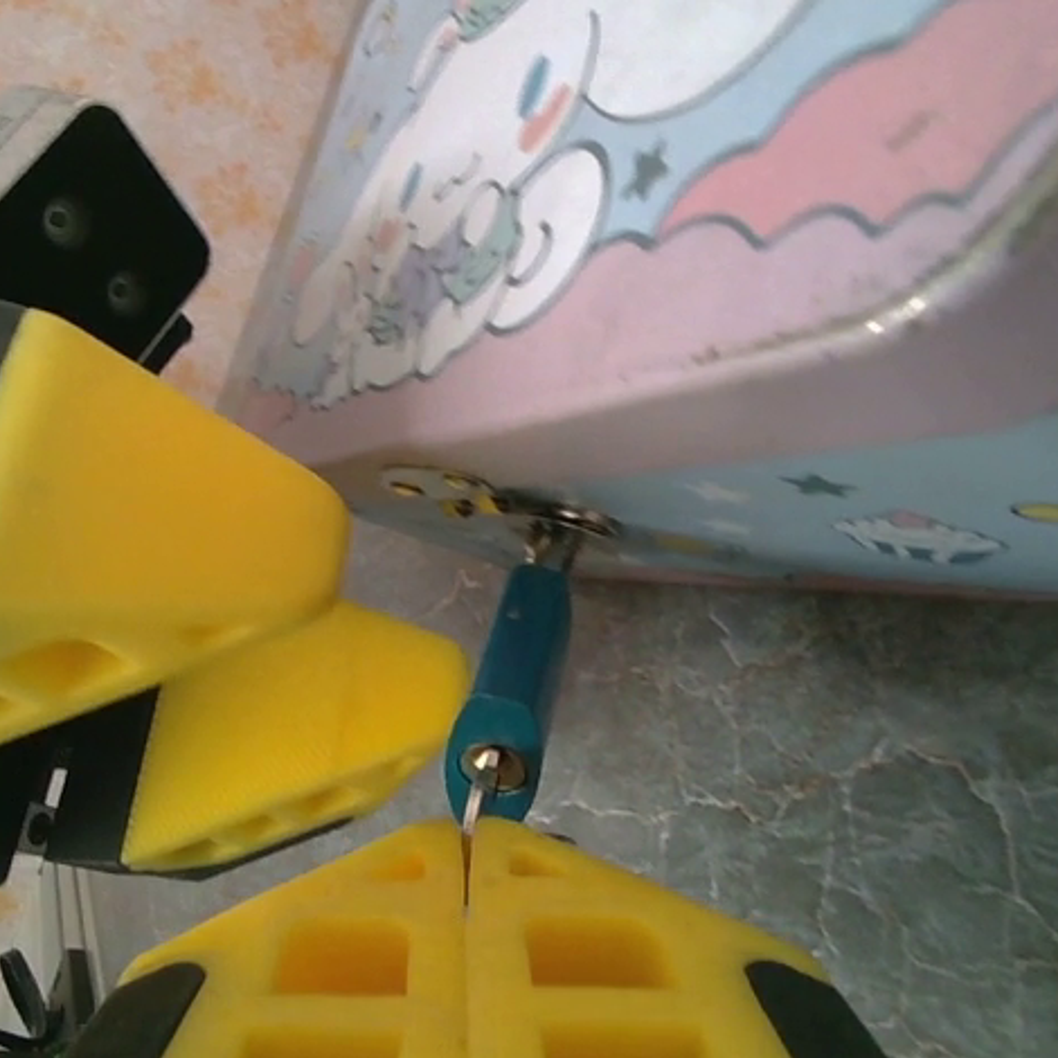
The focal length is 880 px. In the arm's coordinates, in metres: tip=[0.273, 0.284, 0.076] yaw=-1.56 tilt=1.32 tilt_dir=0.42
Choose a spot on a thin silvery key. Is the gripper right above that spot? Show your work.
Thin silvery key: pixel (478, 777)
Going straight down, the gripper lands at: (842, 933)
Error right in the image ≈ -0.003 m
Error up in the image ≈ 0.011 m
Image right, in the arm's axes = (cos(yaw), sin(yaw)) = (cos(-1.56), sin(-1.56)) = (0.011, -1.000)
Image up, in the arm's axes = (-sin(yaw), cos(yaw)) = (1.000, 0.011)
Move = error right × image right + error up × image up = -0.003 × (0.011, -1.000) + 0.011 × (1.000, 0.011) = (0.011, 0.003) m
New position = tip + move = (0.273, 0.284) + (0.011, 0.003) = (0.284, 0.287) m
Distance to move = √(0.011² + 0.003²) = 0.011 m
Lined up (within 0.02 m)? 0.011 < 0.02, so yes
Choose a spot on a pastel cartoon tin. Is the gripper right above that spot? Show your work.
Pastel cartoon tin: pixel (822, 293)
Going straight down, the gripper lands at: (842, 933)
Error right in the image ≈ 0.061 m, ignoring height (the point only appears left of the landing spot because of the viewpoint)
Error up in the image ≈ 0.021 m
Image right, in the arm's axes = (cos(yaw), sin(yaw)) = (cos(-1.56), sin(-1.56)) = (0.011, -1.000)
Image up, in the arm's axes = (-sin(yaw), cos(yaw)) = (1.000, 0.011)
Move = error right × image right + error up × image up = 0.061 × (0.011, -1.000) + 0.021 × (1.000, 0.011) = (0.022, -0.061) m
New position = tip + move = (0.273, 0.284) + (0.022, -0.061) = (0.295, 0.223) m
Distance to move = √(0.022² + (-0.061)²) = 0.065 m
Lined up (within 0.02 m)? 0.065 ≥ 0.02, so no
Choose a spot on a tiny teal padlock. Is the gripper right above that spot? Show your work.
Tiny teal padlock: pixel (507, 653)
Going straight down, the gripper lands at: (842, 933)
Error right in the image ≈ 0.005 m, ignoring height (the point only appears left of the landing spot because of the viewpoint)
Error up in the image ≈ 0.023 m
Image right, in the arm's axes = (cos(yaw), sin(yaw)) = (cos(-1.56), sin(-1.56)) = (0.011, -1.000)
Image up, in the arm's axes = (-sin(yaw), cos(yaw)) = (1.000, 0.011)
Move = error right × image right + error up × image up = 0.005 × (0.011, -1.000) + 0.023 × (1.000, 0.011) = (0.023, -0.005) m
New position = tip + move = (0.273, 0.284) + (0.023, -0.005) = (0.296, 0.279) m
Distance to move = √(0.023² + (-0.005)²) = 0.024 m
Lined up (within 0.02 m)? 0.024 ≥ 0.02, so no
